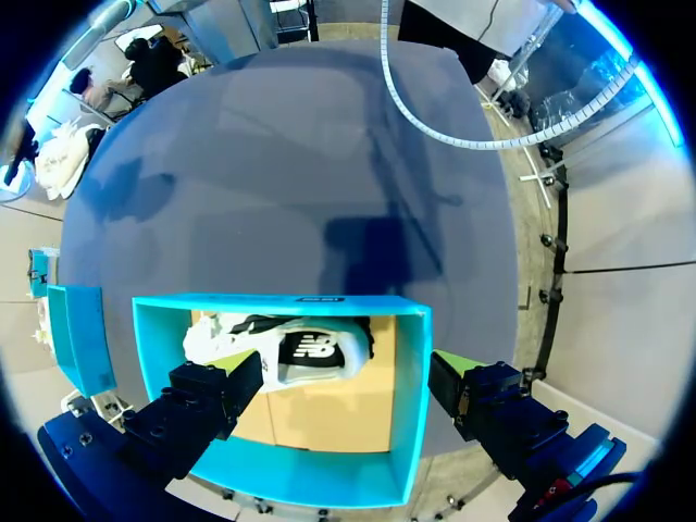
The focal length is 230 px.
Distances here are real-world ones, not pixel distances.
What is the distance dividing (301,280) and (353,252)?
0.09 meters

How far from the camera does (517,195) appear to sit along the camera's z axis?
111.7cm

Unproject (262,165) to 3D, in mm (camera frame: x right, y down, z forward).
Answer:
(-148, -177, 361)

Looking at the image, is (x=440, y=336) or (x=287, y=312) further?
(x=440, y=336)

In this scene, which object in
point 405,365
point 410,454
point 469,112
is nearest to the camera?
point 410,454

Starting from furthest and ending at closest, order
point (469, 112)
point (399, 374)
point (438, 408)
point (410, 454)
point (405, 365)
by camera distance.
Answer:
1. point (469, 112)
2. point (438, 408)
3. point (399, 374)
4. point (405, 365)
5. point (410, 454)

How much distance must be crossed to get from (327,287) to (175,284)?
30.0 centimetres

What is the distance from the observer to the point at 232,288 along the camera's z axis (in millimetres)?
348

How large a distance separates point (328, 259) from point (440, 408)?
32.3cm

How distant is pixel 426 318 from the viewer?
0.20m

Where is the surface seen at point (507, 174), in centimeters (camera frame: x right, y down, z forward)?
(103.1, -58.7, 112.4)

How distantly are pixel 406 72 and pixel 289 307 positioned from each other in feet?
1.76

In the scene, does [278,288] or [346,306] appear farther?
[278,288]

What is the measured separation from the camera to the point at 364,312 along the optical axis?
0.664 feet

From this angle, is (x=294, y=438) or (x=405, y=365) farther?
(x=294, y=438)

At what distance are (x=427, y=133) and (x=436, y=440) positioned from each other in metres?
0.57

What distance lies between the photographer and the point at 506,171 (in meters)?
1.12

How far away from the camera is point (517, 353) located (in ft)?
3.49

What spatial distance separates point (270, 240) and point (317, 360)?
19.6 centimetres

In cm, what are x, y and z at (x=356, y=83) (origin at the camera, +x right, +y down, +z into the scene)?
(2.1, -38.2, 36.9)

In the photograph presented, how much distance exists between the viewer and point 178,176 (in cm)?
36.8

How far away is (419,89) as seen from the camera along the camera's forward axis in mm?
364

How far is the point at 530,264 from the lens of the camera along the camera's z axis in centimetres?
109.8
